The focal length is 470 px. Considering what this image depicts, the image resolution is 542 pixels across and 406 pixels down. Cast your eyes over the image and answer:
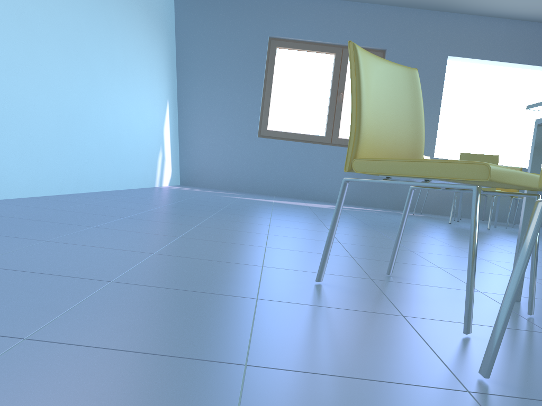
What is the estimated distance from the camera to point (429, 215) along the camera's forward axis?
551cm

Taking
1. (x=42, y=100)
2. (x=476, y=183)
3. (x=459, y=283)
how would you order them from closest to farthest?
(x=476, y=183) < (x=459, y=283) < (x=42, y=100)

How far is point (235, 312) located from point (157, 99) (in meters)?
4.31

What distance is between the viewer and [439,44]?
5808mm

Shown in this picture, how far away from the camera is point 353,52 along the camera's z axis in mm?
1317

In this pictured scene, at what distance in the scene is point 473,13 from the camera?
573 cm

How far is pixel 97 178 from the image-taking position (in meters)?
3.56

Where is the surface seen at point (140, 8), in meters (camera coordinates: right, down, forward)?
(-1.21, -1.81, 4.37)

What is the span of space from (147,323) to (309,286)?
0.56m

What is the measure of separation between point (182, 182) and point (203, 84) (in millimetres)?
1265

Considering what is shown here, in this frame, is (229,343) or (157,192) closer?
(229,343)

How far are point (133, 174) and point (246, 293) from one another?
339 cm

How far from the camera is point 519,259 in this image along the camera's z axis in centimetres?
78

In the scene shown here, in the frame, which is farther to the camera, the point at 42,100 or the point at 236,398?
the point at 42,100

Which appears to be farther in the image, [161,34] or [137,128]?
[161,34]

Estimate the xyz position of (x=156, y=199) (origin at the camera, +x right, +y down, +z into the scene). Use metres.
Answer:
(-0.87, -0.03, 3.55)

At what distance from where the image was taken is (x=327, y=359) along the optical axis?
802 mm

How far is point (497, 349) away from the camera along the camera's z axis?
0.78 metres

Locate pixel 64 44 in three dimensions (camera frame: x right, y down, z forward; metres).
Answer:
(-1.26, -0.97, 2.87)

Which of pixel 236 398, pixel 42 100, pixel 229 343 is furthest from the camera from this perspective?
pixel 42 100

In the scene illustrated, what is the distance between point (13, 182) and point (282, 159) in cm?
376

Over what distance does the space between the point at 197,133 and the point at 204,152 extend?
252 mm

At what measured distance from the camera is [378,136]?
137 centimetres
